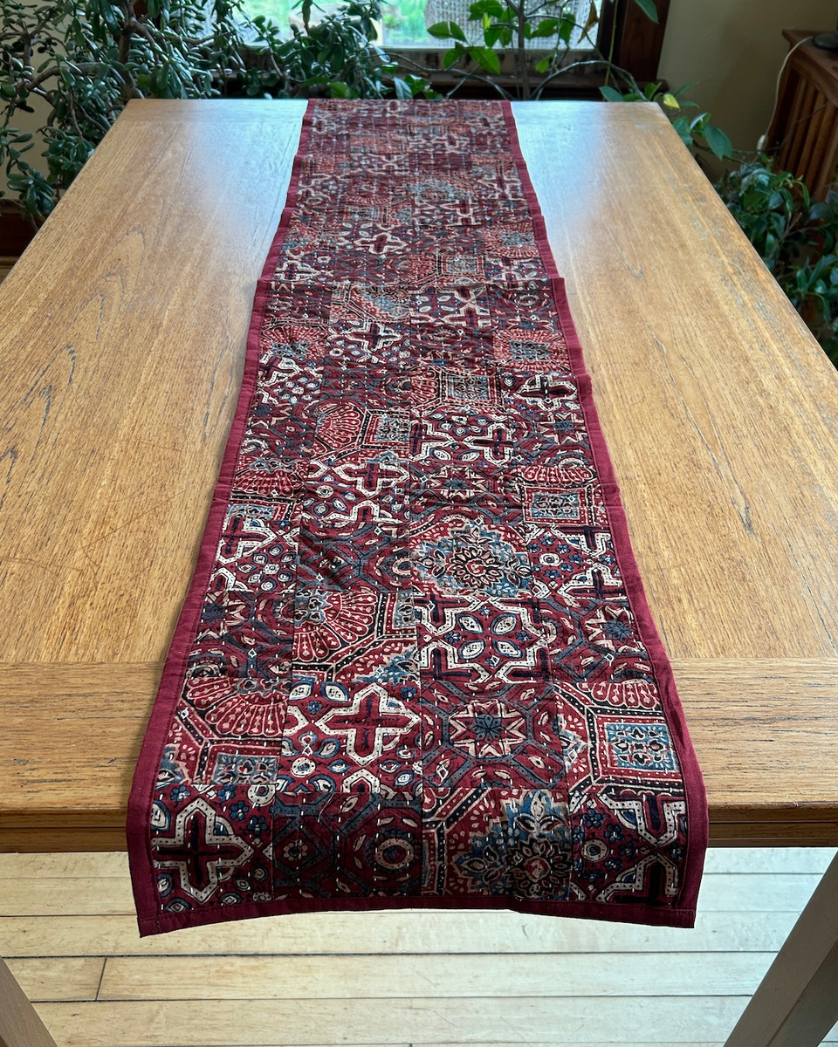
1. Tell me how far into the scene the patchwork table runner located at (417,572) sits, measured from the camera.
1.46m
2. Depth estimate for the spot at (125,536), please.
1.50m
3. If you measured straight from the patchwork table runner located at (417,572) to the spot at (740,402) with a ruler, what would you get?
0.49m
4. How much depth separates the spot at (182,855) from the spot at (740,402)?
0.43m
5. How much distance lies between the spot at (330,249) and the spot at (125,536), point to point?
0.67m
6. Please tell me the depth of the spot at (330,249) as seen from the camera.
2.01m
